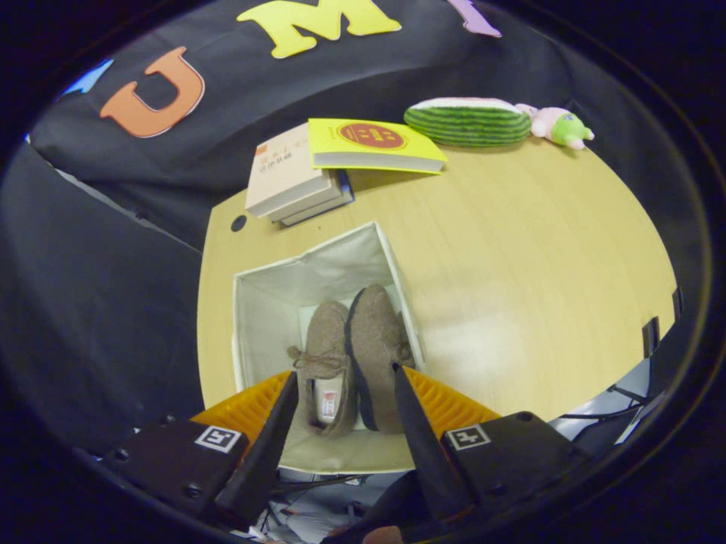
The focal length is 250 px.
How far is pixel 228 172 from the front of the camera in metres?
0.613

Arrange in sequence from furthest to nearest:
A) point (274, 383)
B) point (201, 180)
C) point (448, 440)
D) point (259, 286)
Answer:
point (201, 180), point (259, 286), point (274, 383), point (448, 440)

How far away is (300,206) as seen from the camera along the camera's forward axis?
450mm

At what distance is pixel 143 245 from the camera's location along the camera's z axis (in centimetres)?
65.1

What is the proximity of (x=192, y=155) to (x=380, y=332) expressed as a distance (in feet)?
2.403

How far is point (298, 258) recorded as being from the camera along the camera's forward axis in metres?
0.273

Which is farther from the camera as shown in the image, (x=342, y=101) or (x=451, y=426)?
(x=342, y=101)

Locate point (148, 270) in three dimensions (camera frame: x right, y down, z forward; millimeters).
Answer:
(-797, -16, 671)

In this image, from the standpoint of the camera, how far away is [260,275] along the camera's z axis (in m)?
0.290

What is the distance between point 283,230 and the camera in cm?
53.0

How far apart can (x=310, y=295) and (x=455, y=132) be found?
0.471 meters

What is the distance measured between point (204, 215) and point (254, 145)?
35.9 centimetres

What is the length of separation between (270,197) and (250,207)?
1.87 inches

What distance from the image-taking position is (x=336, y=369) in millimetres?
271

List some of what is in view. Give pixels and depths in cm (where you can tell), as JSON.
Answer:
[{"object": "small pink-green toy", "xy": [557, 125]}, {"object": "yellow book", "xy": [375, 143], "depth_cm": 41.2}, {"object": "white fabric storage box", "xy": [263, 317], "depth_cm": 30.9}, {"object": "watermelon-slice plush", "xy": [469, 121], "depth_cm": 37.2}]

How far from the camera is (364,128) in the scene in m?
0.443

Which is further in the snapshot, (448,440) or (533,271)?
(533,271)

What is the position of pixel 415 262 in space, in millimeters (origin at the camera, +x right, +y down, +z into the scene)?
(86, -18, 400)
